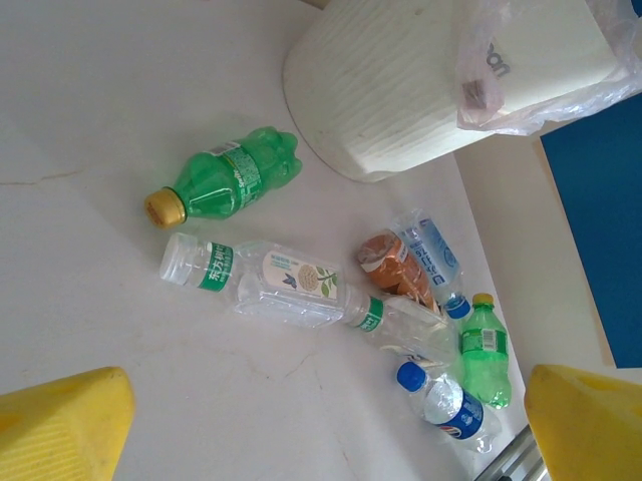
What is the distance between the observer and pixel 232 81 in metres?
0.438

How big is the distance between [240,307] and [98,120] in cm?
19.8

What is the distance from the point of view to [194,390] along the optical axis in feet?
1.049

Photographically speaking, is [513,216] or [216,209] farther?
[513,216]

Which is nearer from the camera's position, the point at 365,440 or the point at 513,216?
the point at 365,440

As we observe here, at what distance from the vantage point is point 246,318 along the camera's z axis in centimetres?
36.9

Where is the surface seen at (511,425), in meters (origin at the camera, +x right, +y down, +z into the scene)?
(0.301, 0.295, 0.621)

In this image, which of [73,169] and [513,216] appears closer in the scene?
[73,169]

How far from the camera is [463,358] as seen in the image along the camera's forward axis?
0.570 meters

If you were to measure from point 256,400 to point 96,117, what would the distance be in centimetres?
28.0

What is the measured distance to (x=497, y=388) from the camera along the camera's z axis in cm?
52.3

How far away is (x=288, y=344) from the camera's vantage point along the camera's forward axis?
0.391 m

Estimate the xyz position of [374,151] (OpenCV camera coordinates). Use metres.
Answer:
(0.061, -0.102, 0.457)

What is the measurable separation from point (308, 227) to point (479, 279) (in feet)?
1.237

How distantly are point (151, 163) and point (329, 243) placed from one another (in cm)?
21.0

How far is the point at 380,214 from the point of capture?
545 millimetres

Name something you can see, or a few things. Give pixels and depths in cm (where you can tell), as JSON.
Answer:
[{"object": "clear bottle", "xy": [271, 281]}, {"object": "bin", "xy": [401, 100], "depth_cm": 38.8}]

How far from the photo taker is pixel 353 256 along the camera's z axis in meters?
0.487
